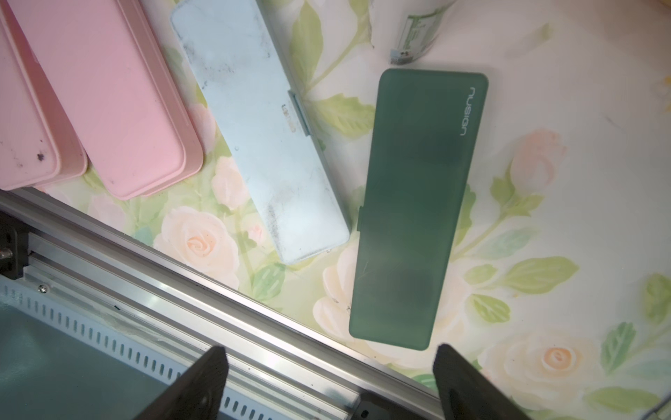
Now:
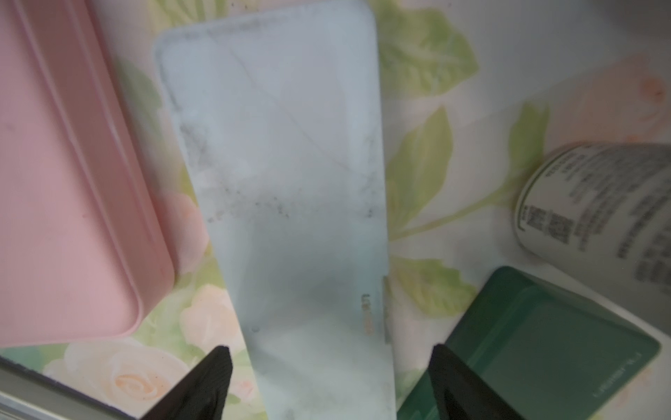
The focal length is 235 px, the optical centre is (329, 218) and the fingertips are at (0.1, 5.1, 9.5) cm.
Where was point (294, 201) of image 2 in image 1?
[233, 62]
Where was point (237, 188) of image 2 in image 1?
[209, 65]
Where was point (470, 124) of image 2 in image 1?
[324, 3]
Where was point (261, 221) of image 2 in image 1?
[223, 79]
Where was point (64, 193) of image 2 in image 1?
[147, 90]
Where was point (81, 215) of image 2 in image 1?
[153, 100]
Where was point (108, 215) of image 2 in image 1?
[165, 103]
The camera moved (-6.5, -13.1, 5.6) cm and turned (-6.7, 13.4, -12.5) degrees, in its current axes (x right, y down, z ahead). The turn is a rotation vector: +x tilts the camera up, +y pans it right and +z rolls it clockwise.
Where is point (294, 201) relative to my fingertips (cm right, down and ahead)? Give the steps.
In image 1: (233, 62)
Lens distortion: small, but non-square pixels can throw off triangulation
Depth by eye ≈ 8.2 cm
Right of the camera = (x − centre x) × depth ÷ focal length = (294 − 329) × 8.2 ÷ 235 = -1.2 cm
Down from the camera = (y − centre y) × depth ÷ focal length = (201 − 218) × 8.2 ÷ 235 = -0.6 cm
Offset = (right, down, depth) − fingertips = (-1.2, -0.6, 8.2) − (0.1, 5.1, 9.5) = (-1.3, -5.7, -1.3) cm
Would the fingertips close on that exact spot? no
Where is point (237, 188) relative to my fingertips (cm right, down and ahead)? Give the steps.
In image 1: (209, 65)
Lens distortion: small, but non-square pixels can throw off triangulation
Depth by eye ≈ 8.1 cm
Right of the camera = (x − centre x) × depth ÷ focal length = (237 − 329) × 8.1 ÷ 235 = -3.2 cm
Down from the camera = (y − centre y) × depth ÷ focal length = (188 − 218) × 8.1 ÷ 235 = -1.0 cm
Offset = (right, down, depth) − fingertips = (-3.2, -1.0, 8.1) − (0.1, 5.1, 9.5) = (-3.3, -6.1, -1.4) cm
Would the fingertips close on that exact spot? no
